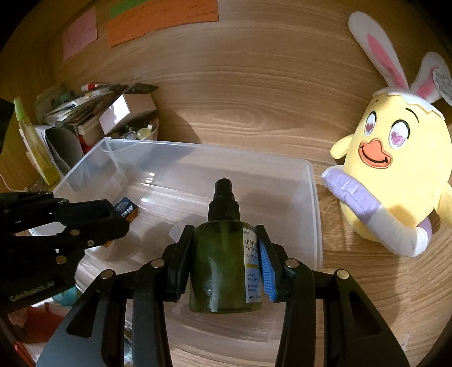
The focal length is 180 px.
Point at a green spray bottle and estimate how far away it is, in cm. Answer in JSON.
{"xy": [225, 274], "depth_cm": 7.9}
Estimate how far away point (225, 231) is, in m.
0.094
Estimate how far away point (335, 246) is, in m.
0.161
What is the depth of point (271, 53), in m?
0.169
